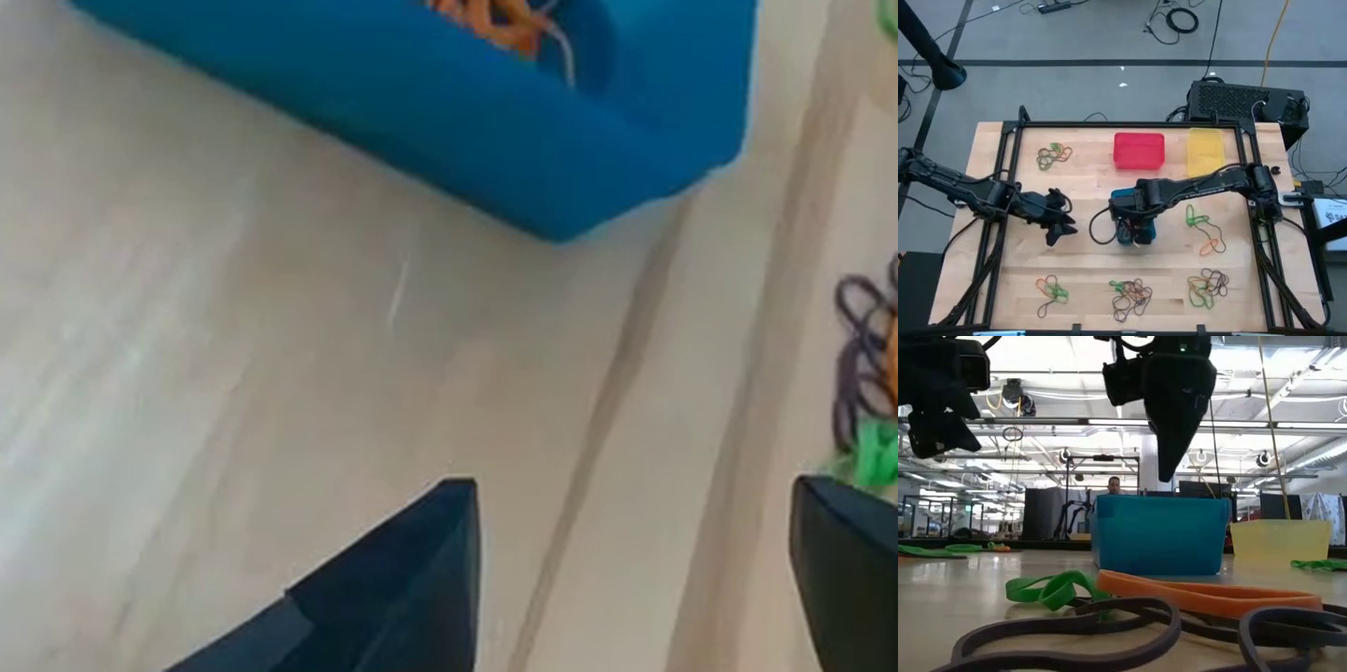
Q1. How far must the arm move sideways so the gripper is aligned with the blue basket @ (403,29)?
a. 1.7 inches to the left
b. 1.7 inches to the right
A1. a

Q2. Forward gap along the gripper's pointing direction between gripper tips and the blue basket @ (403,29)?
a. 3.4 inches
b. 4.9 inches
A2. b

